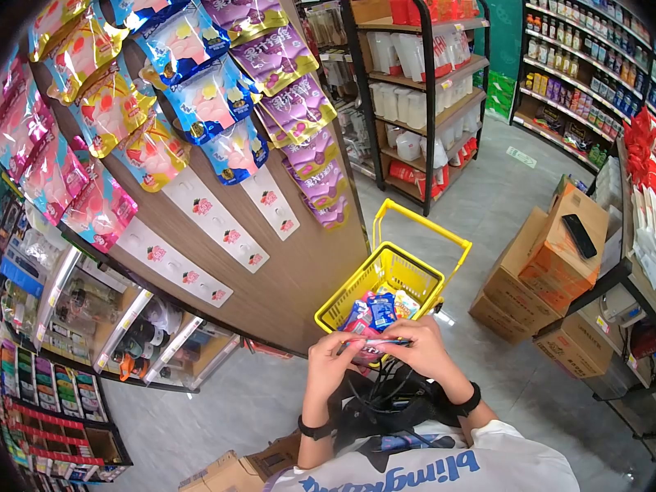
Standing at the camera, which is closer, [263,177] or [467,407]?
[467,407]

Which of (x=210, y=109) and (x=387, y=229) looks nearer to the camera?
(x=210, y=109)

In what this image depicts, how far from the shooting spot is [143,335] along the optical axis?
891 mm

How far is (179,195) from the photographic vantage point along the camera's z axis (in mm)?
370

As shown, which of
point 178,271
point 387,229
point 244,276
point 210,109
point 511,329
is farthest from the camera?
point 387,229

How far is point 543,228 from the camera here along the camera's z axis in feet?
2.496

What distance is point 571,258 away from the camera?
0.466m

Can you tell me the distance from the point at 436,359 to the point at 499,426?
0.575ft

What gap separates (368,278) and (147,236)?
827 millimetres

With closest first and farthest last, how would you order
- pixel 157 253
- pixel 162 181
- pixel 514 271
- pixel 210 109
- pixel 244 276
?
pixel 210 109 < pixel 162 181 < pixel 157 253 < pixel 244 276 < pixel 514 271

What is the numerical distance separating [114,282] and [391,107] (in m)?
1.520

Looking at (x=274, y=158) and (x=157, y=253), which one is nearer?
(x=157, y=253)

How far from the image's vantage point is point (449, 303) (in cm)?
132.4

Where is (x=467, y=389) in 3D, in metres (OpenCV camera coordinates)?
(0.209, 0.216, 0.293)

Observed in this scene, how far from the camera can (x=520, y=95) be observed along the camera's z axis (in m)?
1.615

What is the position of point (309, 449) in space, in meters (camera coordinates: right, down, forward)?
(-0.036, 0.346, 0.326)

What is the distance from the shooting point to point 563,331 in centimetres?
64.2

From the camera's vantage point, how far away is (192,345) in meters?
1.262

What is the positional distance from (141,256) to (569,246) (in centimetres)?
106.7

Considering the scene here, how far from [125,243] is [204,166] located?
0.650 feet

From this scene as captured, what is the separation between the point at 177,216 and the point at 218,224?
9.2 centimetres

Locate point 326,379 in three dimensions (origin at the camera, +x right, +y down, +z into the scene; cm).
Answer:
(-0.3, 20.3, 34.6)

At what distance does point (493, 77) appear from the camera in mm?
1621
